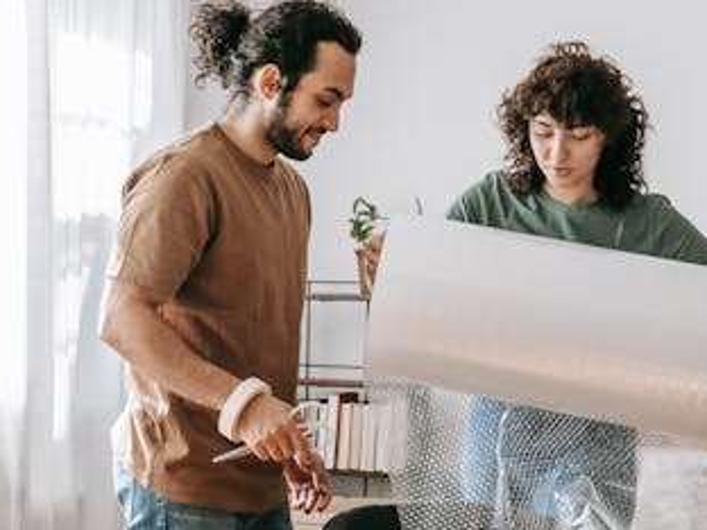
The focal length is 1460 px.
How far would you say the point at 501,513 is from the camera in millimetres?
2135

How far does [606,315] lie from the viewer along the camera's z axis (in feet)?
6.16

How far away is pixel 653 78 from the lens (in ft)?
13.9

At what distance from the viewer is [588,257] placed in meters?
1.88

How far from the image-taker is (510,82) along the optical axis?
4.40 metres

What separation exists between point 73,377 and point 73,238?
0.34 m

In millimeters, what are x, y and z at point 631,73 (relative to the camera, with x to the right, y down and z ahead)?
(788, -546, 4266)

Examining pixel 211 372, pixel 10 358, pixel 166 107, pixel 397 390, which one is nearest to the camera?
pixel 211 372

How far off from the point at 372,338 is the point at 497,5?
8.87ft

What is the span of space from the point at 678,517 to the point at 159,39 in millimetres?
1847

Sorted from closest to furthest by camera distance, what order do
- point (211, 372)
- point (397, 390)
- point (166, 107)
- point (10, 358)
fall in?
point (211, 372) → point (397, 390) → point (10, 358) → point (166, 107)

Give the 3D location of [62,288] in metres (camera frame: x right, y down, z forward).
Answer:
(-0.70, 0.06, 3.50)

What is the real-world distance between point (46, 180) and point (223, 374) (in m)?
1.77

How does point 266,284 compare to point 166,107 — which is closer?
point 266,284

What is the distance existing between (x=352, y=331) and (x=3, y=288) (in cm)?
148

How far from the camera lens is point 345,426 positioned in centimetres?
400

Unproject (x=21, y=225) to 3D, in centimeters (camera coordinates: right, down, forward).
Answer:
(-76, -9, 332)

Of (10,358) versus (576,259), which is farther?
(10,358)

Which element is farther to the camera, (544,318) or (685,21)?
(685,21)

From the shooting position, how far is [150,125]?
12.9 feet

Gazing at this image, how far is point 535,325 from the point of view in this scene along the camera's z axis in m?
1.87

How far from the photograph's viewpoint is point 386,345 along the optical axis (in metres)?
1.88

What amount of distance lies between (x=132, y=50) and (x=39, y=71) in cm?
48
